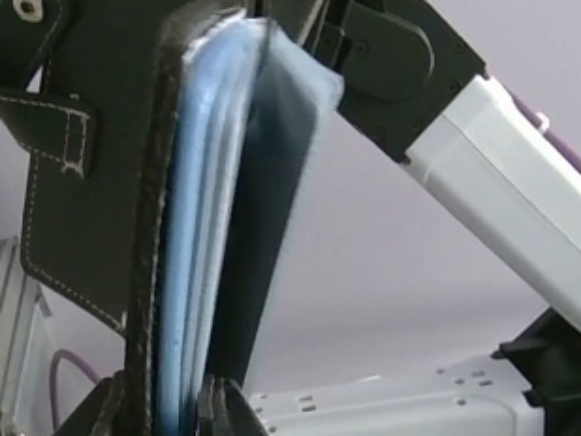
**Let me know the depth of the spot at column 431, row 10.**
12.9 inches

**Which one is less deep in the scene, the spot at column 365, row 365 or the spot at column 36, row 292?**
the spot at column 36, row 292

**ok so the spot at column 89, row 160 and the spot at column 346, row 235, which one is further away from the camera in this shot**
the spot at column 346, row 235

